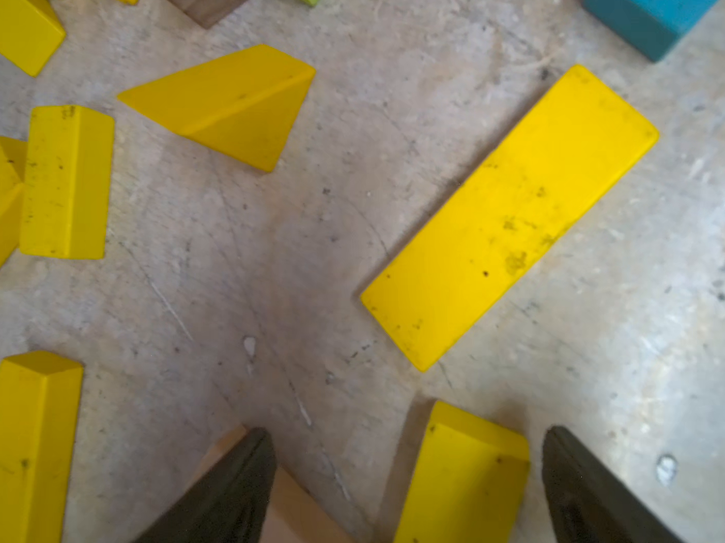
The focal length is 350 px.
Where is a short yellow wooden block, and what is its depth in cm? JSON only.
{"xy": [466, 480], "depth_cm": 9.9}
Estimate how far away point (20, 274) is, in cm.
17.0
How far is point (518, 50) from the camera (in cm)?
11.2
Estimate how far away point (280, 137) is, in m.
0.129
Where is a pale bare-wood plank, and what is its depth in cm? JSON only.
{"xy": [289, 512], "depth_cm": 11.7}
